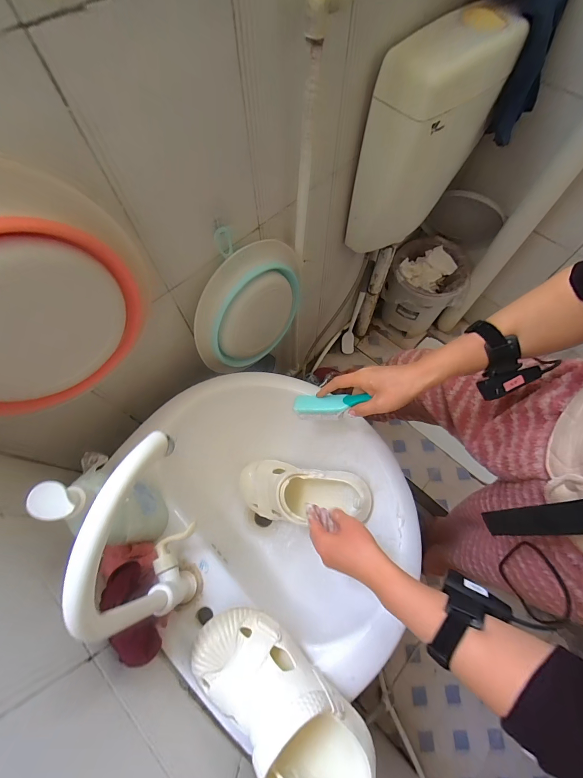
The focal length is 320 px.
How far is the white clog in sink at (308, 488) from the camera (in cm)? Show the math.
Opposite edges: (240, 491), (371, 493)
Actual span ≈ 23.7 cm
Apparent span = sqrt((371 - 240)^2 + (493 - 491)^2) = 131 px
Distance = focal length * actual span / apparent span = 320 * 23.7 / 131 = 57.9 cm
